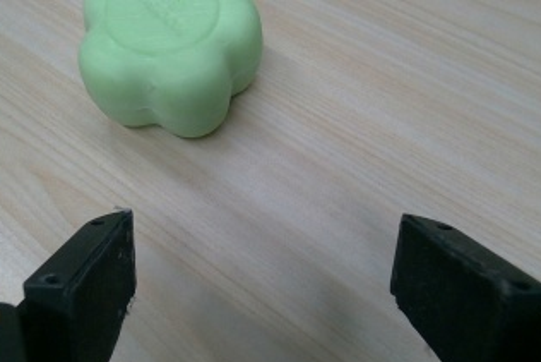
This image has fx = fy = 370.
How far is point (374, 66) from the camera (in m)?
0.157
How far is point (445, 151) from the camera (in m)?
0.143
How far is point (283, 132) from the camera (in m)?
0.147
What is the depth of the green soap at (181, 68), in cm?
12.8
